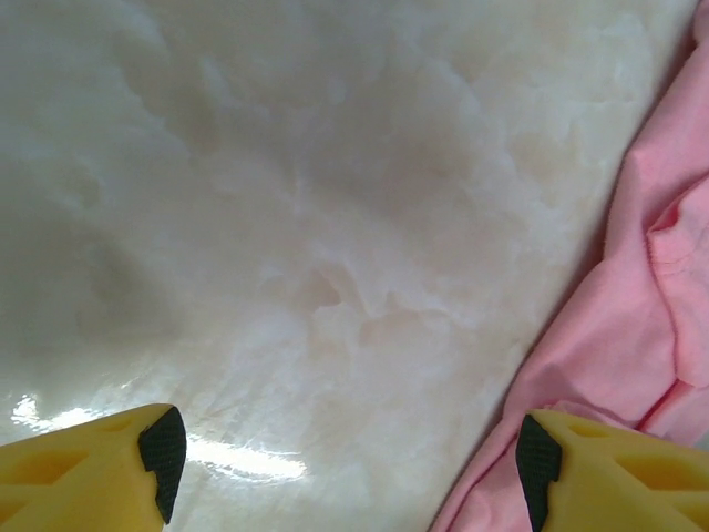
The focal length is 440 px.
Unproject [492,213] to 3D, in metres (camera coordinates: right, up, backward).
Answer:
(0.050, 0.019, -0.149)

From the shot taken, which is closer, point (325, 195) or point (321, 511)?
point (325, 195)

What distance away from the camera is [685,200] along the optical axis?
17.1 centimetres

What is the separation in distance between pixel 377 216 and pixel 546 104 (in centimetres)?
7.4

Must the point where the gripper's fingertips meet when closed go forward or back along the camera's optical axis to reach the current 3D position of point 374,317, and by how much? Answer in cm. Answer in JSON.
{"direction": "forward", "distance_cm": 4.5}

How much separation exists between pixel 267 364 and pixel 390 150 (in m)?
0.072

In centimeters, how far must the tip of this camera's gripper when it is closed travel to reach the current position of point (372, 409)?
5.6

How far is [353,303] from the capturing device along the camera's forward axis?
134mm

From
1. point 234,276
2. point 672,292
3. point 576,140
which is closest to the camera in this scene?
point 234,276

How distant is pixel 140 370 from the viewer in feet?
0.368

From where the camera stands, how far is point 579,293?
17.4 cm

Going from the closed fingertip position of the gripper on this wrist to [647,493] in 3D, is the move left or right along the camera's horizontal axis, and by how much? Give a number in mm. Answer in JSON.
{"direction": "right", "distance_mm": 41}

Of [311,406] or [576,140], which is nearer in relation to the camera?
[311,406]

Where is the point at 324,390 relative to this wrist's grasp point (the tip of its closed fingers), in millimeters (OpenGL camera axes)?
(-8, -4, -43)

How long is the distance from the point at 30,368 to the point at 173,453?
4.3 centimetres

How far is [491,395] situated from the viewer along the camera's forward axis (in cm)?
17.0

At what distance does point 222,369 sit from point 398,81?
0.095 meters

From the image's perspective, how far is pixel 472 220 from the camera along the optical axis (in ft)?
0.479

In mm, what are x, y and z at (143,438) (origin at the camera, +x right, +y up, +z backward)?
(-37, -31, -78)

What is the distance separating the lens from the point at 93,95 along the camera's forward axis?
0.309 ft

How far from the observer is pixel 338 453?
0.478ft

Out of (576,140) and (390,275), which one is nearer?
(390,275)

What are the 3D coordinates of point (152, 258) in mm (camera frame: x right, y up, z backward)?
(-48, 3, -107)

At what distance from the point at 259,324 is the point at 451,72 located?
0.093m

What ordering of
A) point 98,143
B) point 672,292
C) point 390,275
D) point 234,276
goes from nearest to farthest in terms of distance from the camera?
point 98,143, point 234,276, point 390,275, point 672,292

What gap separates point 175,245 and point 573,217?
0.468 feet

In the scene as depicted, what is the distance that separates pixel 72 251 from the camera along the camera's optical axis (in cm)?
9.9
